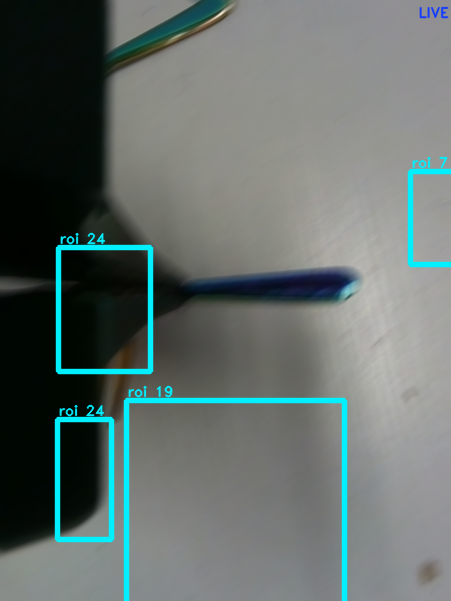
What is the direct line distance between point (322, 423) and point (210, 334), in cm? The straight-line distance between point (322, 423) and point (210, 334) is 5.0 centimetres.
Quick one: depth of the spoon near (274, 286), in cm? The camera is separated from the spoon near (274, 286) by 14.3 centimetres.
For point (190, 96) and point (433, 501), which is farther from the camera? Between point (190, 96) and point (433, 501), the more distant from the lens is point (190, 96).
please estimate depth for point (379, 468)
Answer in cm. Looking through the camera, point (379, 468) is about 13.1 centimetres away.
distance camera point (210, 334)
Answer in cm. The distance from the camera to point (210, 334) is 14.7 centimetres.
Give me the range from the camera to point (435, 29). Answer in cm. In this image, the depth of point (435, 29) is roughly 14.3 centimetres.
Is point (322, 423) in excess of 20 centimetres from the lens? no
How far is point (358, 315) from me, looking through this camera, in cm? The distance from the camera to point (358, 315) comes out to 13.8 centimetres.
